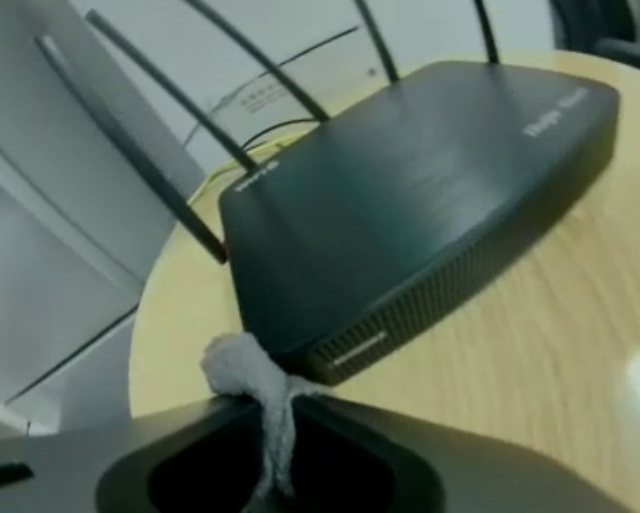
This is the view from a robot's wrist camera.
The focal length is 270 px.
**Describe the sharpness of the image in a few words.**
Soft and slightly blurry

**Is the router at (428, 202) less than 81 millimeters away from where the picture was taken? Answer in JSON.**
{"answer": false}

**How much distance separates the camera from pixel (283, 174)? In millimetres, please. No need to be exact. Answer in JSON.**
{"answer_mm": 186}

**Who's closer to the camera, pixel (387, 227) or pixel (133, 252)? Answer in JSON.**
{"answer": "pixel (387, 227)"}

**How much further away from here is pixel (183, 374) than pixel (306, 320)? In millimetres, please. No need to be exact. Answer in JSON.**
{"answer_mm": 68}

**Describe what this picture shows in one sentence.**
A gripper holds a greyish-white cloth next to a black router with several antennas on a round, light wood table.

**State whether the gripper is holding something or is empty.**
The gripper is holding a piece of greyish-white cloth between its jaws.

